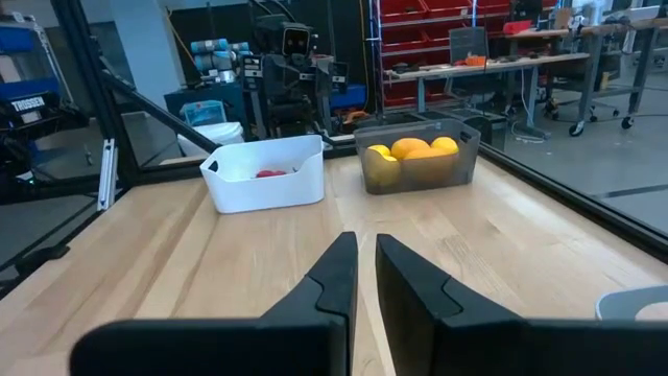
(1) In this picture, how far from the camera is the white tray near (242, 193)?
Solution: About 53.2 centimetres
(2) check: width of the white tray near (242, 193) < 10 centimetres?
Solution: No
